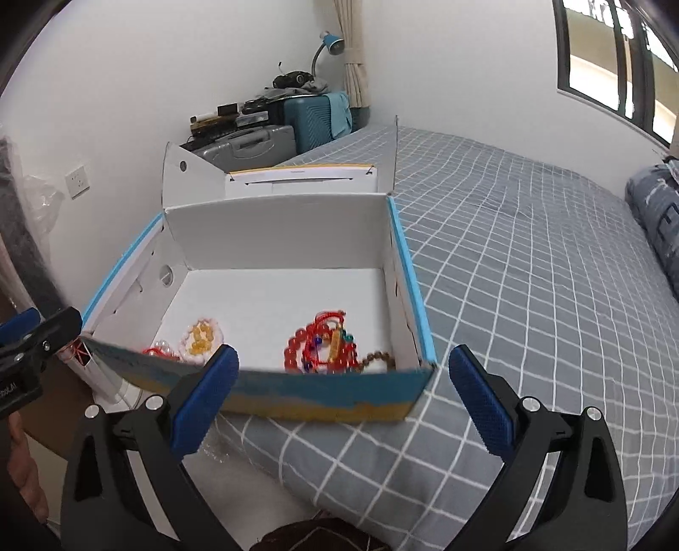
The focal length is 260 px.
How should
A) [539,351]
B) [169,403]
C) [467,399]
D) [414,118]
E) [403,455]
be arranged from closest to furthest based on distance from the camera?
[169,403]
[467,399]
[403,455]
[539,351]
[414,118]

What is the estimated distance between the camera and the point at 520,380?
0.234 meters

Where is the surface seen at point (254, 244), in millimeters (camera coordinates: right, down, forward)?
(-134, -46, 362)

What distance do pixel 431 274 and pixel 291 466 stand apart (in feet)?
1.033

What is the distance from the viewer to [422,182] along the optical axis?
2.400 ft

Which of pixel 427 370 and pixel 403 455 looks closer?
pixel 427 370

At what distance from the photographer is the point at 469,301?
1.094 feet

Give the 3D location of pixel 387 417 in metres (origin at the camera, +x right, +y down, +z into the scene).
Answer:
(0.037, 0.127, 0.209)

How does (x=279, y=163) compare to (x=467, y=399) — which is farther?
(x=279, y=163)

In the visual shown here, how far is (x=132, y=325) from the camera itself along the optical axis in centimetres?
24.8

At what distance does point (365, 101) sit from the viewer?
1120 mm

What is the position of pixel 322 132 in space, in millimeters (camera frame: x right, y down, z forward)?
(-112, -661, 1073)

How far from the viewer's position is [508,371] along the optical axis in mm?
245

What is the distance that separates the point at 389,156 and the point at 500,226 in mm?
357

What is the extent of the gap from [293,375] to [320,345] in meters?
0.132

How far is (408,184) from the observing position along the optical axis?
2.342ft

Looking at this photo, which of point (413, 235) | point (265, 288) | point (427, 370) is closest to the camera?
point (427, 370)

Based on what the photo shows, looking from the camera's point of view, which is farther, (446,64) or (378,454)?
(446,64)

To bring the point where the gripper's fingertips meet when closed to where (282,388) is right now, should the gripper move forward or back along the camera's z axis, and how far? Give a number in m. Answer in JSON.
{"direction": "forward", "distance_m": 0.034}

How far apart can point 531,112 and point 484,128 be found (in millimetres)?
259

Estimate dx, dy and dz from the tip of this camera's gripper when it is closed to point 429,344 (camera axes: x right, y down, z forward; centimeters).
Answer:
(5.1, 0.7, 2.7)

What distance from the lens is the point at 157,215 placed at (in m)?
0.305

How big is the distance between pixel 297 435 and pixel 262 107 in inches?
45.72

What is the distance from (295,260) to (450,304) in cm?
22.8

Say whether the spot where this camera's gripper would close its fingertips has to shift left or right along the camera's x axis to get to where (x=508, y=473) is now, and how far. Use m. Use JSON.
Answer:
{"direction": "right", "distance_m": 0.036}

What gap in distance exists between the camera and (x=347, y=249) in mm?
365

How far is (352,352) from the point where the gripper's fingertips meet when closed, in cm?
14.4
